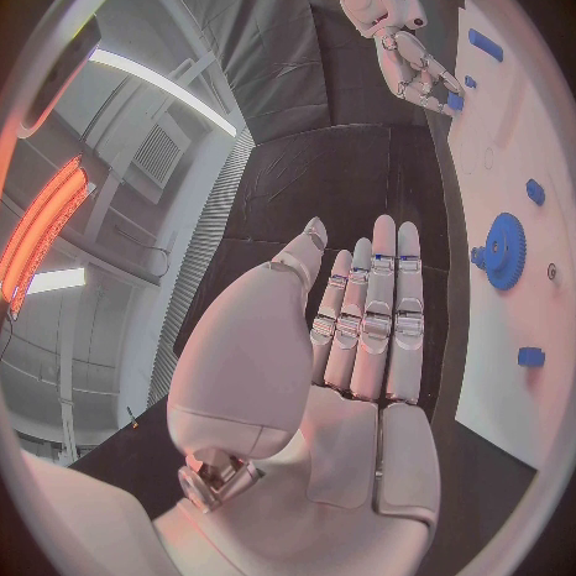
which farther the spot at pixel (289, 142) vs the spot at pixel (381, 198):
The spot at pixel (289, 142)
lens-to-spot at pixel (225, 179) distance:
138.7 cm
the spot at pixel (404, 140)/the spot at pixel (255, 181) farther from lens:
The spot at pixel (255, 181)
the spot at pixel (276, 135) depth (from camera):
114.1 cm
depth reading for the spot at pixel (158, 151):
127.2 cm
